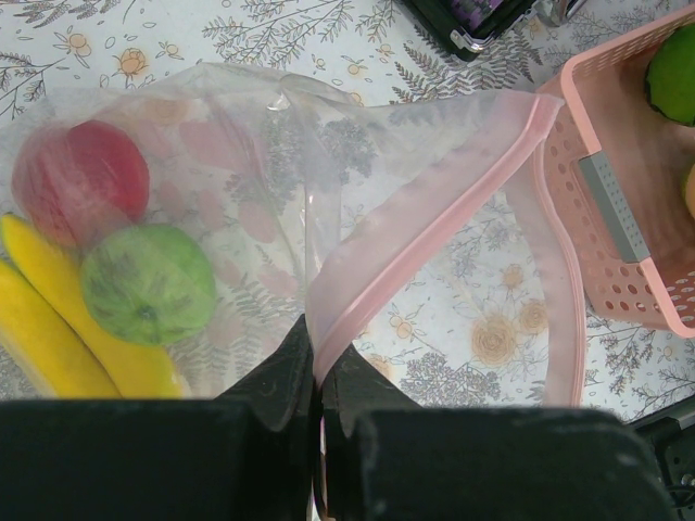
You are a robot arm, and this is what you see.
- I need to know whether the green fruit at (146, 268) is too wide for fingers that open to 60 mm. Is it?
(1) Yes
(2) No
- (1)
- Is the red fruit at (81, 179) too broad to fit between fingers with a 100 mm opening?
(1) No
(2) Yes
- (1)
- Measured from the red fruit at (81, 179), is the green fruit at (146, 268) up or down in the camera frame?
(1) down
(2) up
- (1)
- Does the red fruit at (81, 179) need to be pushed right or left to be horizontally centred in the photo?
(1) left
(2) right
- (2)
